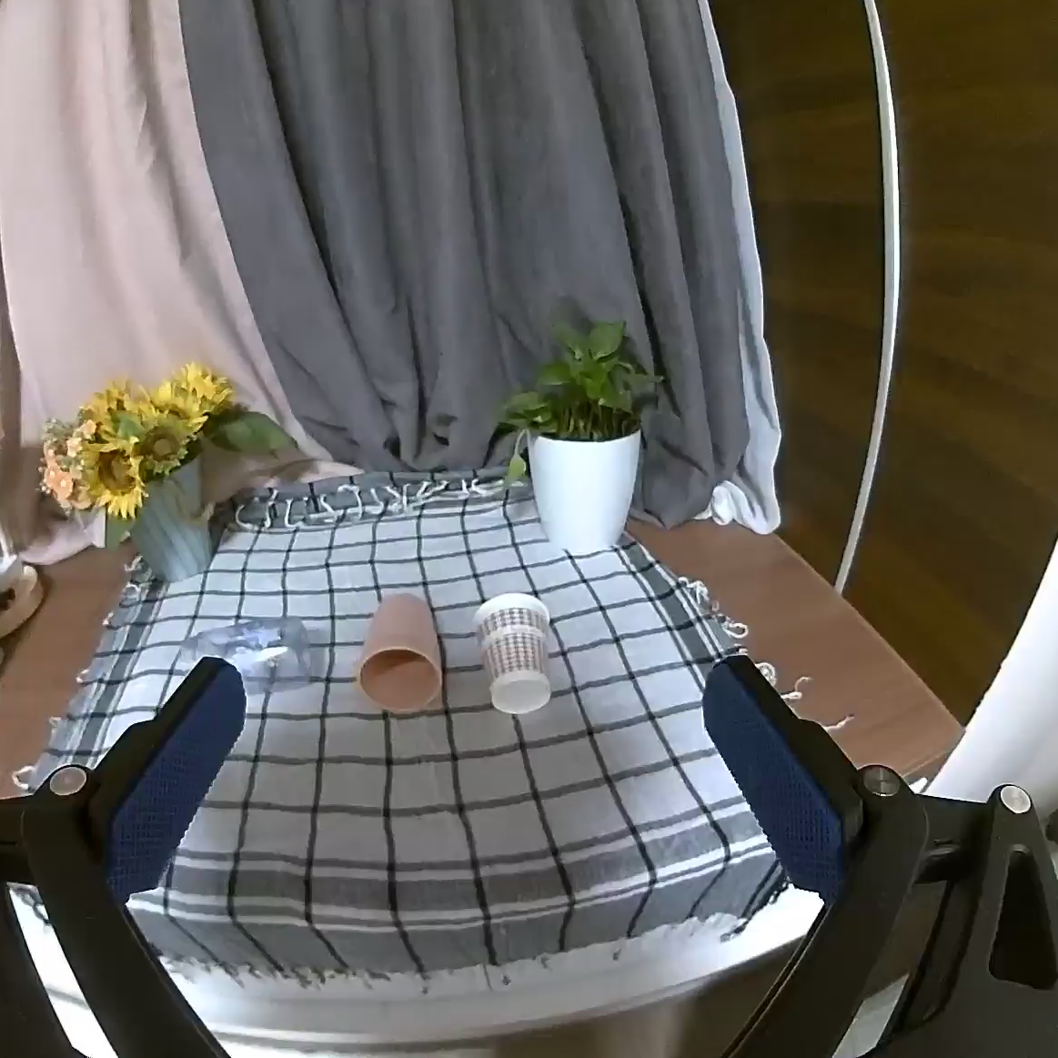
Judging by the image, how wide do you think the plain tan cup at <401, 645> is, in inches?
2.7in
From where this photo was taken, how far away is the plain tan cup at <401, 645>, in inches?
Close to 18.3in.
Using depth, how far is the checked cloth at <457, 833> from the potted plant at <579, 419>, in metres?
Estimated: 0.472m.
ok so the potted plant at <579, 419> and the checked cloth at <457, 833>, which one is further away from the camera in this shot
The potted plant is farther.
